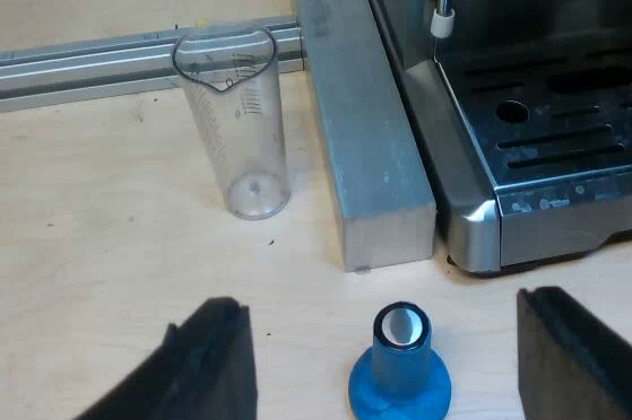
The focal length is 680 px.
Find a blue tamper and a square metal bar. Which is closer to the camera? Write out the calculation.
Blue tamper: pixel (399, 375), depth ≈ 30.0 cm
Square metal bar: pixel (362, 117), depth ≈ 40.2 cm
Compare the depths: 30.0 < 40.2
Closer to the camera: blue tamper
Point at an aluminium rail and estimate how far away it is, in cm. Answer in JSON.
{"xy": [102, 67], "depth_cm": 47.1}
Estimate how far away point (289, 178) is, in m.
0.44
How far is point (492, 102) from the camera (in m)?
0.40
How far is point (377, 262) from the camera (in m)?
0.39
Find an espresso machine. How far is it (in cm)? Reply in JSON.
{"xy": [565, 117], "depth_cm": 39.2}
